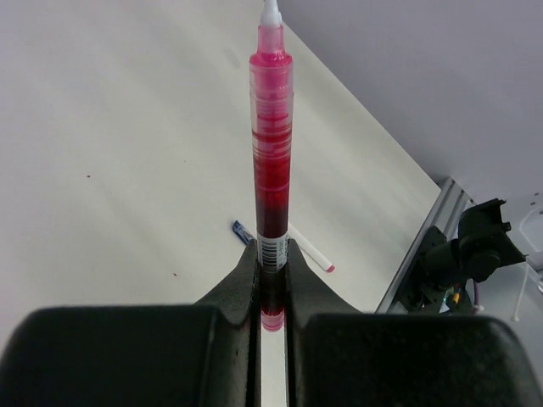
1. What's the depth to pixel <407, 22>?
around 65.0 cm
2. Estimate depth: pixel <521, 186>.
around 67.7 cm
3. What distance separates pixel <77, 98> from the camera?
around 38.4 cm
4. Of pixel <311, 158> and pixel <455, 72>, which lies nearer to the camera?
pixel <311, 158>
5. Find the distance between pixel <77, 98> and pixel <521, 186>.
around 79.7 cm
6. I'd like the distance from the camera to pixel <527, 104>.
around 60.7 cm
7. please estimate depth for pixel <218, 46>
around 56.8 cm
